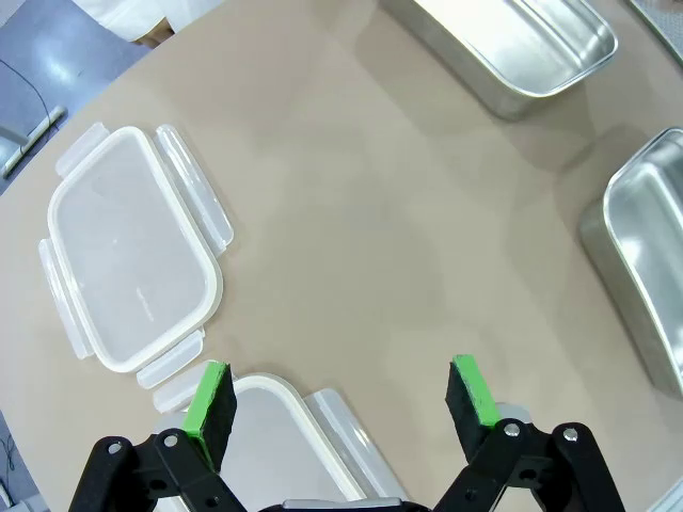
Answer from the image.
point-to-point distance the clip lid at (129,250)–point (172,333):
76 mm
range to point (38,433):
241 mm
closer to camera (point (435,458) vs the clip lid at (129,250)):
point (435,458)
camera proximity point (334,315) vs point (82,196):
point (334,315)
